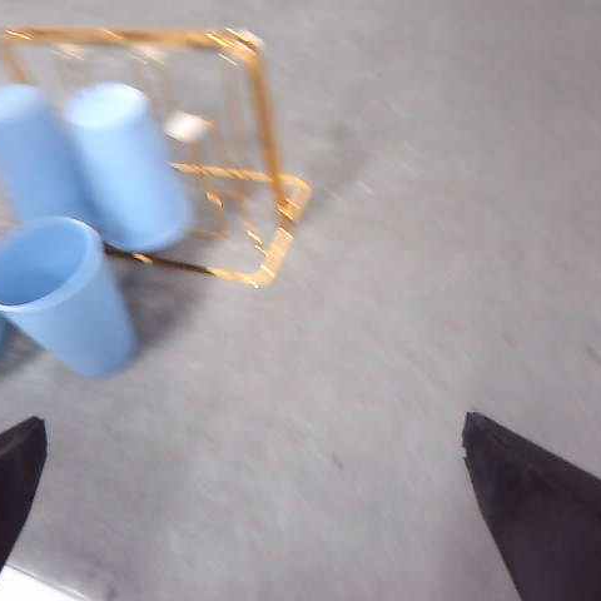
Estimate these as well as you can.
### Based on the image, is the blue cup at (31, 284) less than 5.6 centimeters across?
nope

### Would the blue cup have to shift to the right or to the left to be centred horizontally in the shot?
right

